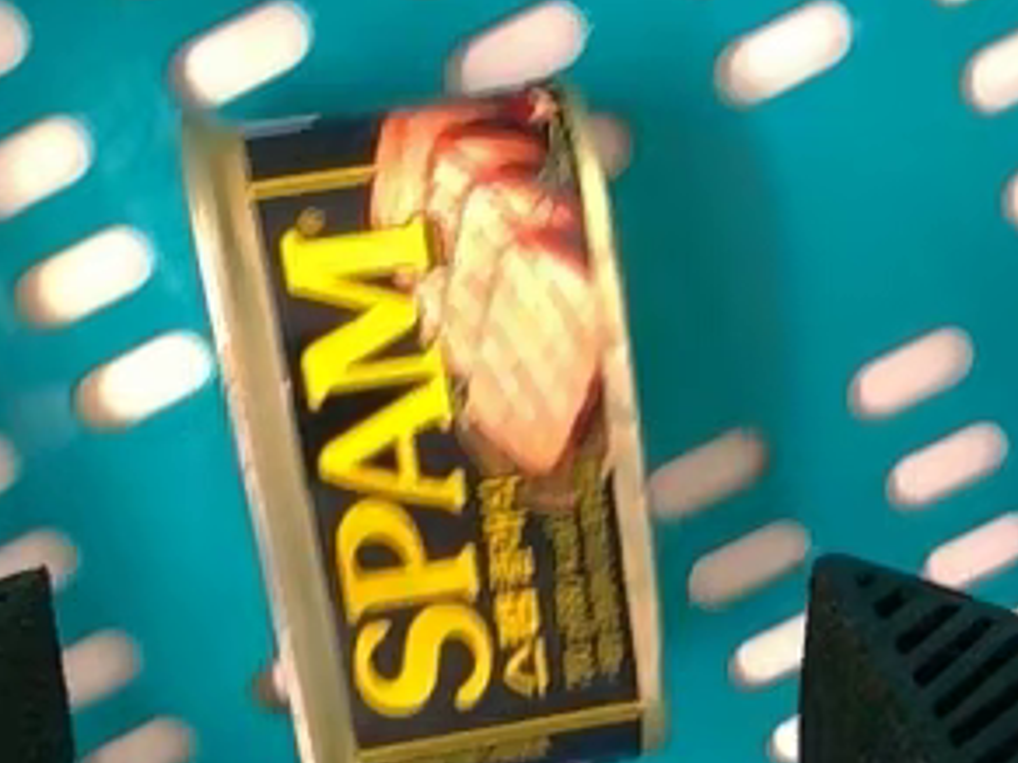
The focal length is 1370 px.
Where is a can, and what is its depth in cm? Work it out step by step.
Position in the image: (411, 267)
Opposite edges: (247, 481), (635, 405)
Apparent span = √((635 − 247)² + (481 − 405)²) = 395 px
Real span ≈ 4.9 cm
Distance from the camera = focal length × real span / apparent span = 1370 × 4.9 / 395 = 17.0 cm
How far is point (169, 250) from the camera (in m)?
0.211
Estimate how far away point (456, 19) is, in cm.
20.4
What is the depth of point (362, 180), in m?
0.162
